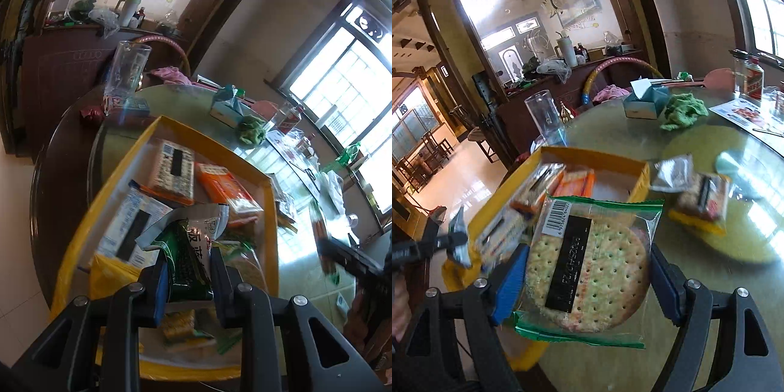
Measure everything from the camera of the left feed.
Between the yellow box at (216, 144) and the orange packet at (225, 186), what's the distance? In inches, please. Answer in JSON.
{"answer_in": 3.3}
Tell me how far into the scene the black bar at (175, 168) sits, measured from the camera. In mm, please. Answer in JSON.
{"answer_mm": 240}
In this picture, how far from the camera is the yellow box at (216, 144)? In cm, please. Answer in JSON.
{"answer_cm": 29.9}
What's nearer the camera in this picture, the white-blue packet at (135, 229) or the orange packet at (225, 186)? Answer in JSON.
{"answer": "white-blue packet"}
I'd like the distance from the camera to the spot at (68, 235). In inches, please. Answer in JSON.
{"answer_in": 7.2}
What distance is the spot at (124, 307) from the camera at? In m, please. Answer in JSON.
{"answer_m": 0.059}
